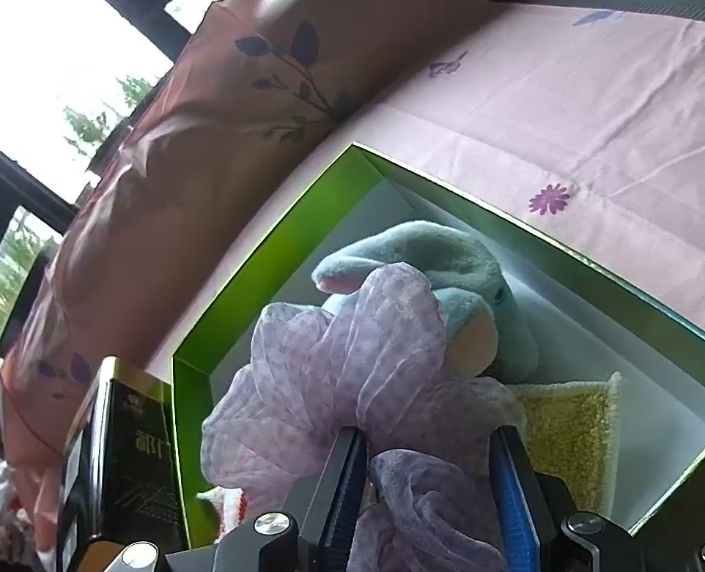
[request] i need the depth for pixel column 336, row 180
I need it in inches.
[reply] Approx. 11.6 inches
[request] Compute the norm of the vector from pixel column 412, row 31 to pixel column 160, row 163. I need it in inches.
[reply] Approx. 14.7 inches
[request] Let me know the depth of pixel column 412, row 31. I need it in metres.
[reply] Approx. 0.517 metres
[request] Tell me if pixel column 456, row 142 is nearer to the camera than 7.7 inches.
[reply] No
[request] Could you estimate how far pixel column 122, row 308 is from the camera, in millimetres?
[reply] Approx. 601 millimetres
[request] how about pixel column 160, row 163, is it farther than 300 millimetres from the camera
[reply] Yes
